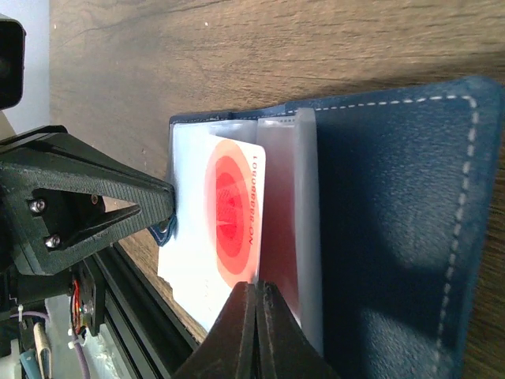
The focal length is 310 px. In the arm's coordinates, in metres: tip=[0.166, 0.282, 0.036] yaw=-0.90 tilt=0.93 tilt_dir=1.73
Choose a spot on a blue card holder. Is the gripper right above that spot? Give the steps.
Blue card holder: pixel (407, 158)
Going straight down, the gripper lands at: (296, 287)
Offset right in the picture ≈ 0.039 m
Offset up in the picture ≈ 0.043 m
Picture right, in the arm's axes = (cos(yaw), sin(yaw)) = (cos(-0.90), sin(-0.90)) = (0.622, -0.783)
Picture up, in the arm's axes = (-sin(yaw), cos(yaw)) = (0.783, 0.622)
Move = offset right × picture right + offset up × picture up = 0.039 × (0.622, -0.783) + 0.043 × (0.783, 0.622) = (0.058, -0.004) m
Goal = tip + move = (0.166, 0.282) + (0.058, -0.004) = (0.224, 0.278) m
Distance to move = √(0.058² + (-0.004)²) = 0.058 m
Lined up (within 0.02 m)? 0.058 ≥ 0.02, so no
